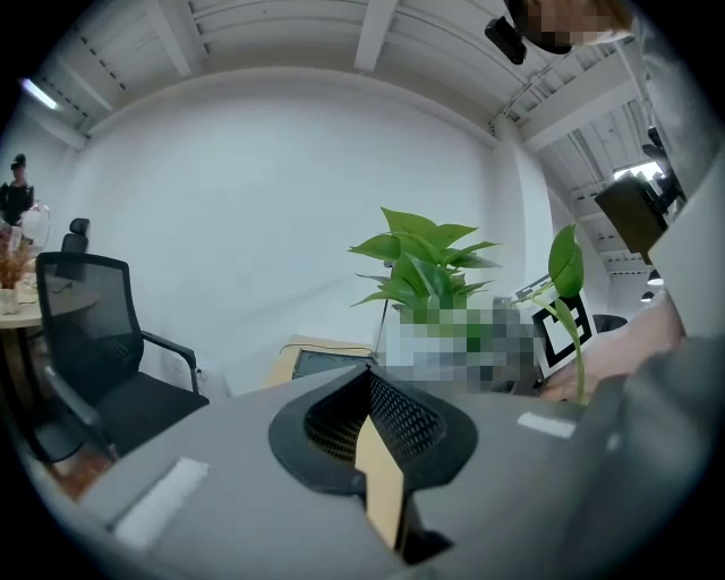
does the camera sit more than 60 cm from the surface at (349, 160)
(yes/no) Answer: yes
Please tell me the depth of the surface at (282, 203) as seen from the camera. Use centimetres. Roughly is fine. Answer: 79 cm
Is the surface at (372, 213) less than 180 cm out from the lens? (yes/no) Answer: yes
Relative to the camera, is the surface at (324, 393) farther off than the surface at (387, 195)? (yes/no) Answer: no
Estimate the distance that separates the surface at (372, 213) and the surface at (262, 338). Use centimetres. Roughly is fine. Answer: 89 cm
